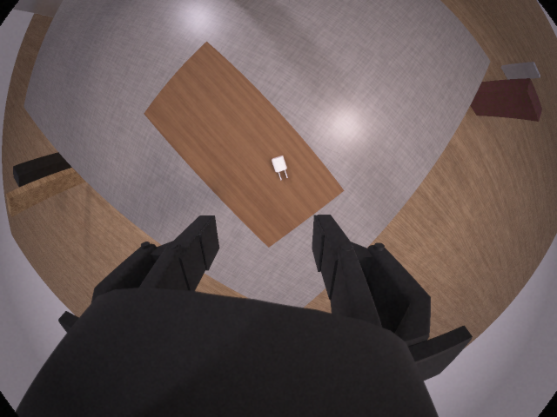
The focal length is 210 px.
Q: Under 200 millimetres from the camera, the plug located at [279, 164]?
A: No
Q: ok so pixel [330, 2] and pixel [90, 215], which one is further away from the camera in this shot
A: Pixel [90, 215]
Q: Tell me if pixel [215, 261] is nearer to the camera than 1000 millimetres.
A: Yes
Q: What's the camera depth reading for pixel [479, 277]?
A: 1391 millimetres
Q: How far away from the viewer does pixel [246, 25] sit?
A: 301 millimetres
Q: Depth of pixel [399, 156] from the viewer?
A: 386 millimetres
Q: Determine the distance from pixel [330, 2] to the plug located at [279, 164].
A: 383 millimetres
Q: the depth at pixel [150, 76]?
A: 340 millimetres
